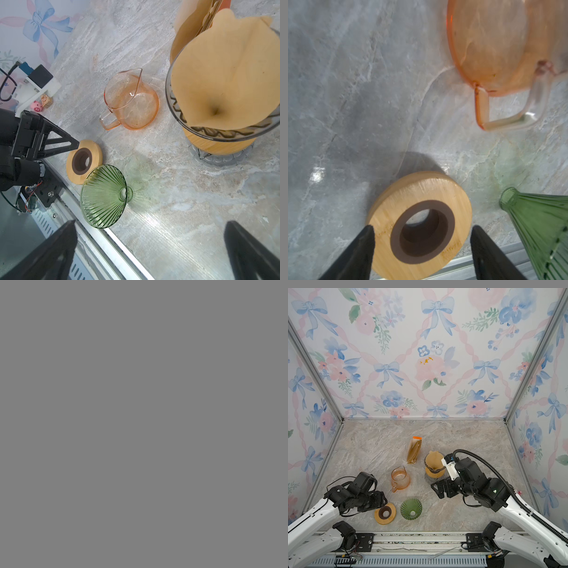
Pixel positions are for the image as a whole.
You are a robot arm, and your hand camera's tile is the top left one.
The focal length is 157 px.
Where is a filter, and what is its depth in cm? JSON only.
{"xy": [230, 73], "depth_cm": 16.9}
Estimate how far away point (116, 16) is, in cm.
49.9
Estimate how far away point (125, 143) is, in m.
0.367
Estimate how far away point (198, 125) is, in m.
0.133
